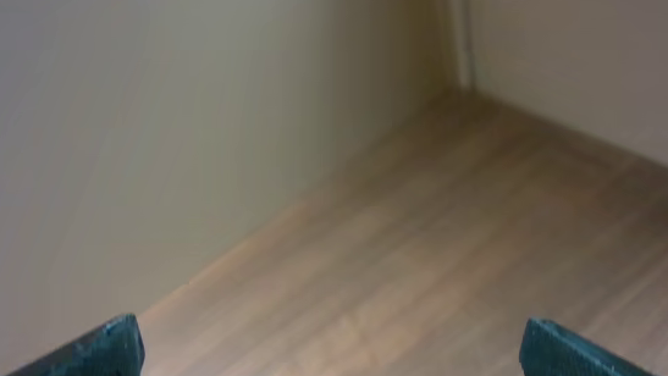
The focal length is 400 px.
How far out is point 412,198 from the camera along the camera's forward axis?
2.275 feet

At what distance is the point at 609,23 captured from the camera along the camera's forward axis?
514mm

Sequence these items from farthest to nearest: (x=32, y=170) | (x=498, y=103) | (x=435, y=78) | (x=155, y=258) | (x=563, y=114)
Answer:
(x=435, y=78) > (x=498, y=103) > (x=155, y=258) > (x=563, y=114) > (x=32, y=170)

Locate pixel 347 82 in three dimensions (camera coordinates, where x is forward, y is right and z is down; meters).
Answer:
(0.724, 0.025, -0.193)

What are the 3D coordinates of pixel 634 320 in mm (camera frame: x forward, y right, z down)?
(438, 342, 151)

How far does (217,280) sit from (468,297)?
451 millimetres

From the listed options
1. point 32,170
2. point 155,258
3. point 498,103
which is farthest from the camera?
point 498,103

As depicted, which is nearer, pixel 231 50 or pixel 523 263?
pixel 523 263

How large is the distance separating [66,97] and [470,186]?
606 mm

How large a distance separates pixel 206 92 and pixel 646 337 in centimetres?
64.7

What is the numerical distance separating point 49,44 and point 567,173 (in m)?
0.733

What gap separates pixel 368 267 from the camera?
24.78 inches

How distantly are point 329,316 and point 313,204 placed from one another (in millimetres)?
250

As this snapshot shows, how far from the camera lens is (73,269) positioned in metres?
0.646

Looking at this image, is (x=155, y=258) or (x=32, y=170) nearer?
(x=32, y=170)

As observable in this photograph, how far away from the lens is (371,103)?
779 mm

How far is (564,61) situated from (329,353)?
1.852ft

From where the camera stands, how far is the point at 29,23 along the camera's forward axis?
1.528 feet

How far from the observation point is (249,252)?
2.496 ft

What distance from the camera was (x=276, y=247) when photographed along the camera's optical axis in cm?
74.0

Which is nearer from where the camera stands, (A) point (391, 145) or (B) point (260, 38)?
(B) point (260, 38)

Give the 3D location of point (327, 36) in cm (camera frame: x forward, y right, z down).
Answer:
(66.0, -1.0, -25.3)

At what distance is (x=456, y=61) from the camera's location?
0.814 metres
